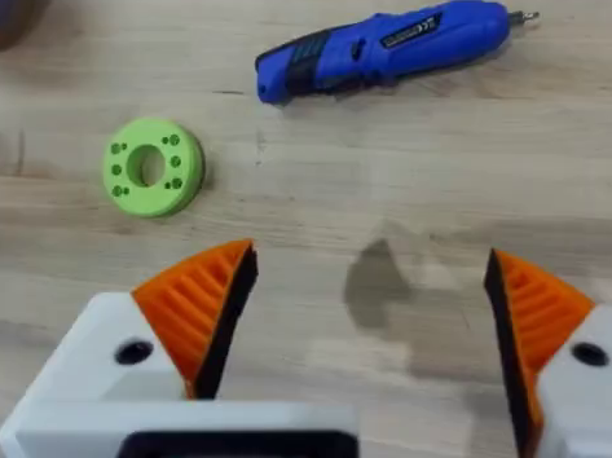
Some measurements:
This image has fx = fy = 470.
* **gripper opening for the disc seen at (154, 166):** 3.6 in
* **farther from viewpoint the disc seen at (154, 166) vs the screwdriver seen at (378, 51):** The disc
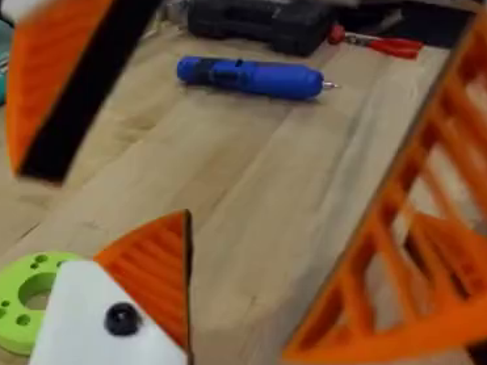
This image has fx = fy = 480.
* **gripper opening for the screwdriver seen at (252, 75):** 1.8 in
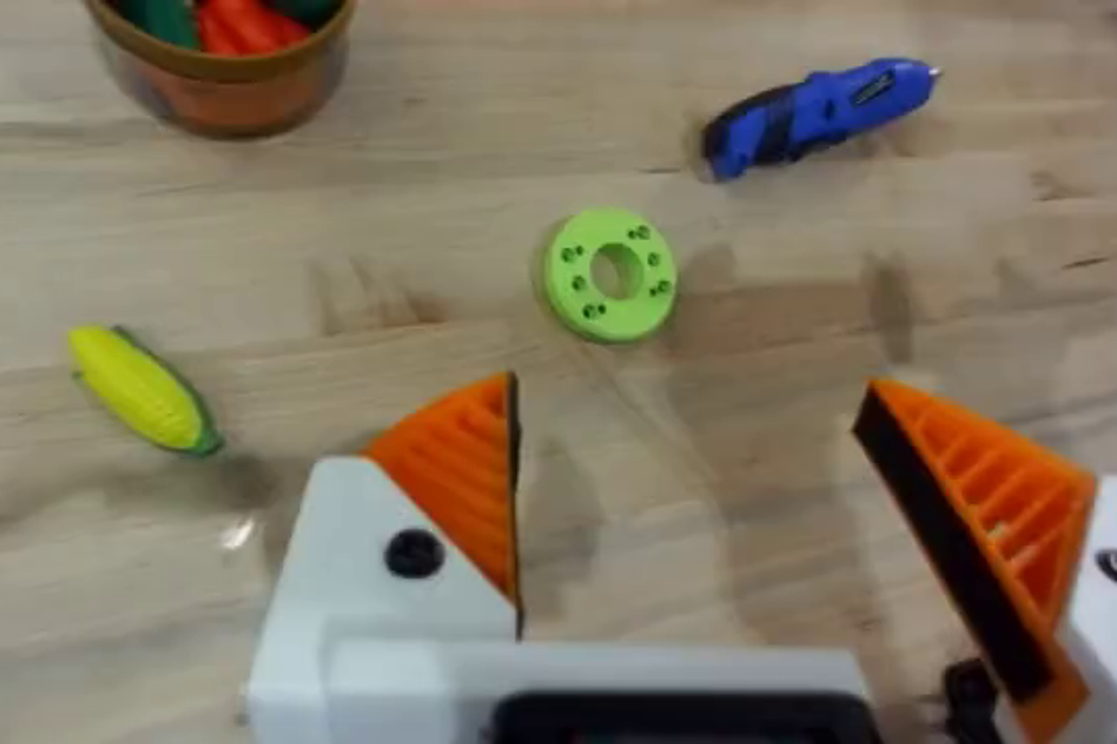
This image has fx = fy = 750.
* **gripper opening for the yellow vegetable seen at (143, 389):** 1.4 in
